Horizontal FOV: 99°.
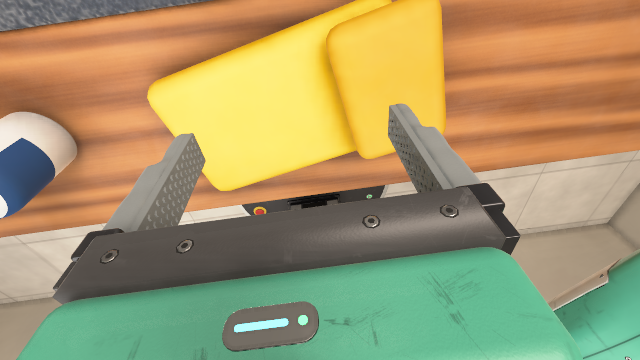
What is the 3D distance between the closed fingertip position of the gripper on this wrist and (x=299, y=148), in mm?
133

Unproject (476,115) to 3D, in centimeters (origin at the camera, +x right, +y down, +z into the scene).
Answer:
(18.4, -7.6, 32.5)

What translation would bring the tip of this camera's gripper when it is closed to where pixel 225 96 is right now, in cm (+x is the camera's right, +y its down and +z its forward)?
(-7.1, -4.9, 9.1)

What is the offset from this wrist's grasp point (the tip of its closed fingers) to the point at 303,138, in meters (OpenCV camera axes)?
(-0.002, -0.016, 0.125)

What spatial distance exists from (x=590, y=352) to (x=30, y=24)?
0.585 m

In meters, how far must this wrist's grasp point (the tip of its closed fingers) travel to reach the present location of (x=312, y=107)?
0.113

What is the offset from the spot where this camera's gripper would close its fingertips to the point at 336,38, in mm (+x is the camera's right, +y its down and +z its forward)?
(28, -79, 45)

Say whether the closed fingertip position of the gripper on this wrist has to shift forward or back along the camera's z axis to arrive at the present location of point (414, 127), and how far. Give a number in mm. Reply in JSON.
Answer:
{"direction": "back", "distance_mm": 31}

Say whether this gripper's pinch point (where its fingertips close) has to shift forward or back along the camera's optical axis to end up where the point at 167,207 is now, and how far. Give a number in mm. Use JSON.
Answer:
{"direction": "back", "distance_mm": 41}

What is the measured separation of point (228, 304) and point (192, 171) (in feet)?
0.347

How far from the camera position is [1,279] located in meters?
1.614

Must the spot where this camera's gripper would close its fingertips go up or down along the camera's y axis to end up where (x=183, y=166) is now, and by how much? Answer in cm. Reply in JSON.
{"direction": "down", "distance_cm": 2.0}

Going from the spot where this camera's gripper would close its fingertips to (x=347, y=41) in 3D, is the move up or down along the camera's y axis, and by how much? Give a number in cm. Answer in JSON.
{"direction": "up", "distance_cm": 7.6}

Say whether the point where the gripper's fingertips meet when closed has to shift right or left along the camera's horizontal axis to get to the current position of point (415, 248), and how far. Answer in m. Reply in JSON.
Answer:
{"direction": "right", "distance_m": 0.038}

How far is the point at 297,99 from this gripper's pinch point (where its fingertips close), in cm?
11.0

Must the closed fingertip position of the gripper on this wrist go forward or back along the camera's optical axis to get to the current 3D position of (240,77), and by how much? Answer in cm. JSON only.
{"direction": "forward", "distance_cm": 8.2}

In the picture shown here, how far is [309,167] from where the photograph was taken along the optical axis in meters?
0.354

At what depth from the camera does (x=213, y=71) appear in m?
0.242

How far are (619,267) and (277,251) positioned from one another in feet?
1.106

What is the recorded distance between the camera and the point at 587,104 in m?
0.327
